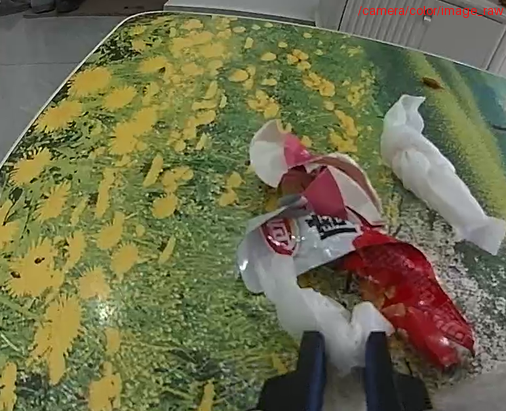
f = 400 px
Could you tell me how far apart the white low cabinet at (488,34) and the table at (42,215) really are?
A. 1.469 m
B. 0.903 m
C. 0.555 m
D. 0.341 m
A
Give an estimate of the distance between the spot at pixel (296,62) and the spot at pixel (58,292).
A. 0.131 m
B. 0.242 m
B
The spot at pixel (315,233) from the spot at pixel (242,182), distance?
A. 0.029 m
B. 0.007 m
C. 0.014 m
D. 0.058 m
D
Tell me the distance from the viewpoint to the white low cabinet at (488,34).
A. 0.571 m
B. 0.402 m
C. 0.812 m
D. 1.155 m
D
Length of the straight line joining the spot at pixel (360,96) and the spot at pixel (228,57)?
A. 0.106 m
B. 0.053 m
A
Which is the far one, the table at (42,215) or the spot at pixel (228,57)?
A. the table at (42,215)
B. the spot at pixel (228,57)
B
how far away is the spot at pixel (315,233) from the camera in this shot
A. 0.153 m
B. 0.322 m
A
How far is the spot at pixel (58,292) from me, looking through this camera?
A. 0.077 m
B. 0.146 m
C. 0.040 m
B
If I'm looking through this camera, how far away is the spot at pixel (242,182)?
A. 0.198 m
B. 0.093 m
A
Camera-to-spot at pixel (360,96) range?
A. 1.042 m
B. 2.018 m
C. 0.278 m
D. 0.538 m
C
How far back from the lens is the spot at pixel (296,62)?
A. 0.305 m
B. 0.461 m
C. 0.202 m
A
